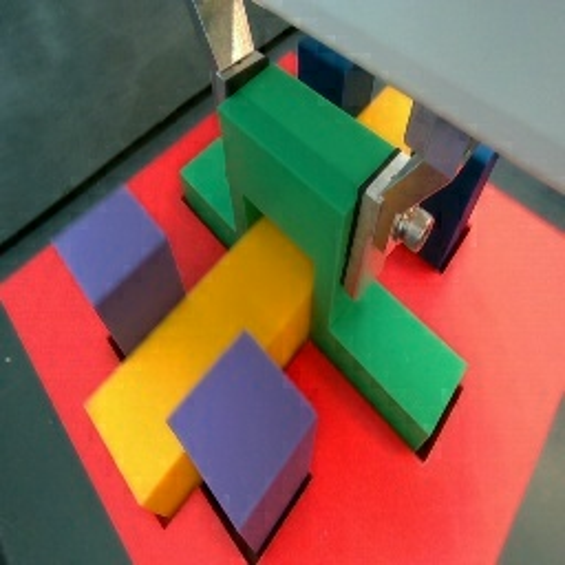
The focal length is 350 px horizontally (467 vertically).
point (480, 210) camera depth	20 centimeters
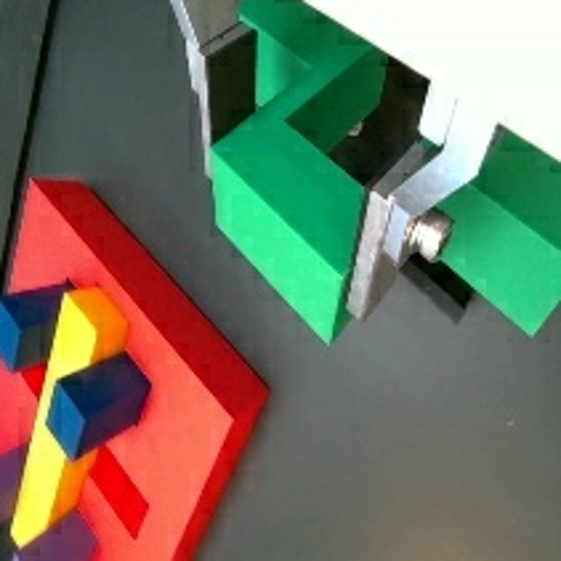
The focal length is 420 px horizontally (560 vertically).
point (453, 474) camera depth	26 centimeters
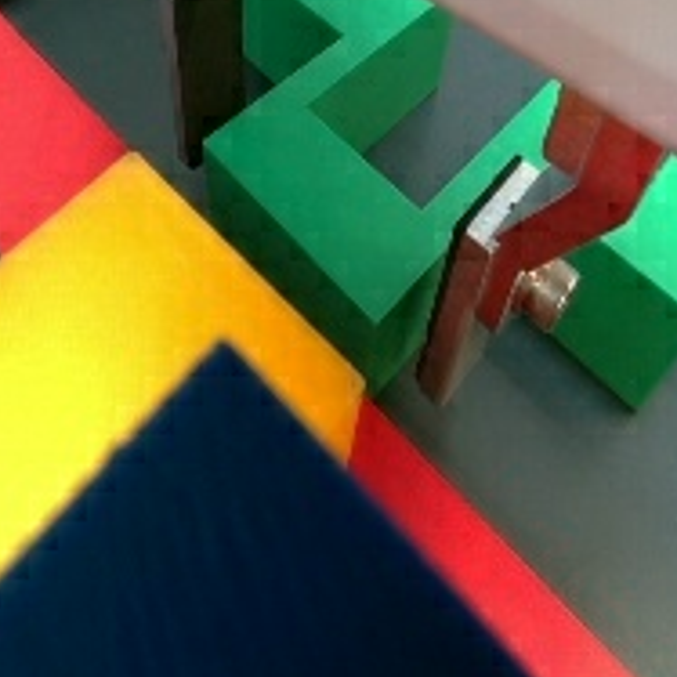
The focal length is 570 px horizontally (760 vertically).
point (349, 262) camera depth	13 centimeters
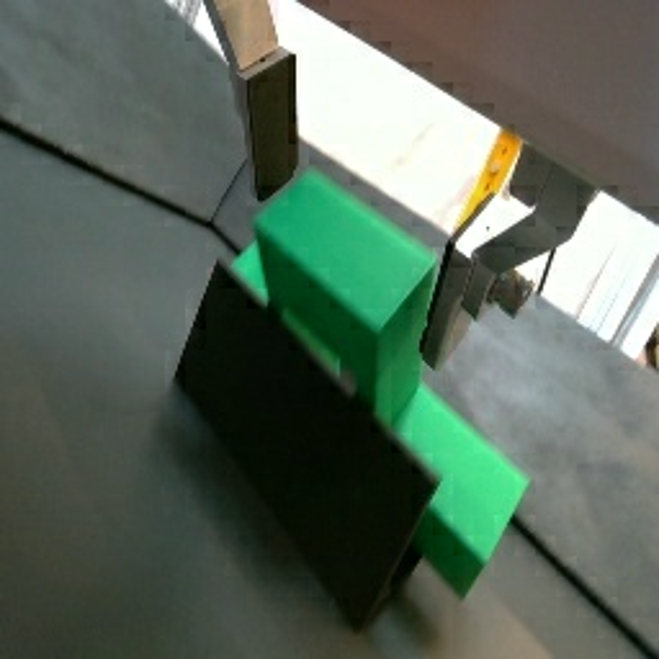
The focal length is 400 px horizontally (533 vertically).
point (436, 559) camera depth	16 centimeters
